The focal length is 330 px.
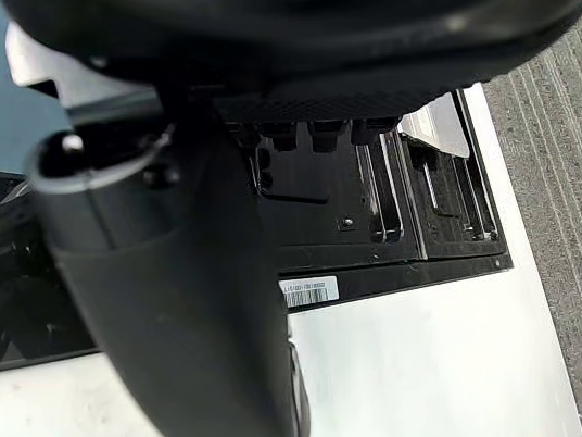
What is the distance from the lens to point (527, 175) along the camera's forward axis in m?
0.53

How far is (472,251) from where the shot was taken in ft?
1.17

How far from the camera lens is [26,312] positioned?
109 millimetres

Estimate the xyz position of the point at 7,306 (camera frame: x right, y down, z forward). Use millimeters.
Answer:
(-89, 27, 106)

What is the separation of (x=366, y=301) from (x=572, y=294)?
453 millimetres

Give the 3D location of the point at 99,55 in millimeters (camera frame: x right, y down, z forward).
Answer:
(-28, -24, 49)

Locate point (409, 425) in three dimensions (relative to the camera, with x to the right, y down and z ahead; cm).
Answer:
(7.7, 13.4, 21.1)

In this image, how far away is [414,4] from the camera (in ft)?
0.14

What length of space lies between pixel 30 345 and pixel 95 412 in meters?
0.03

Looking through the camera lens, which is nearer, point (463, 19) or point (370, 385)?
point (463, 19)

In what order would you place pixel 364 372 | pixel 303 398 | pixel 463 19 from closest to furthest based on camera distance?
1. pixel 463 19
2. pixel 303 398
3. pixel 364 372

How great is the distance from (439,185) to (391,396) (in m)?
0.22

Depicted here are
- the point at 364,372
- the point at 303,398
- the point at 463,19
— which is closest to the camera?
the point at 463,19

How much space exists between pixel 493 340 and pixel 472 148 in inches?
9.75

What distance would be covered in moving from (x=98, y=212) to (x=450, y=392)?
29.2cm

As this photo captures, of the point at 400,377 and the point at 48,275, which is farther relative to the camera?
the point at 400,377

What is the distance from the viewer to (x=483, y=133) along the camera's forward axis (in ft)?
1.66

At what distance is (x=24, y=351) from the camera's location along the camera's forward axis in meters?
0.11

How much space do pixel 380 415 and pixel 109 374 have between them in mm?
154

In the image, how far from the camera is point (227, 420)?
2.38 inches

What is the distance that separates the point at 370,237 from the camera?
235mm

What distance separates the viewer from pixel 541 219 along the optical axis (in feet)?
1.66

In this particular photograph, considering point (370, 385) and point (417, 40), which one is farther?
point (370, 385)
